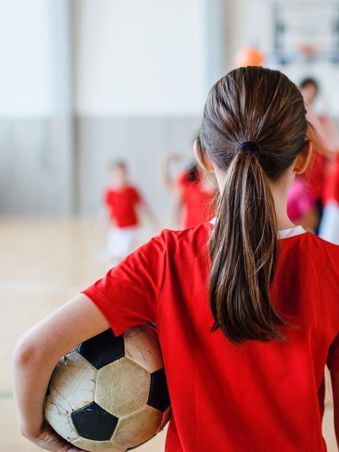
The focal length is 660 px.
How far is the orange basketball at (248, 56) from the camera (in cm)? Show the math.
Opposite edges: (235, 57), (264, 57)
Real size ≈ 17.3 cm
Size in the image = 264 − 235 = 29 px
Distance from the camera = focal length × real size ÷ size in the image = 660 × 17.3 ÷ 29 = 393.7 cm
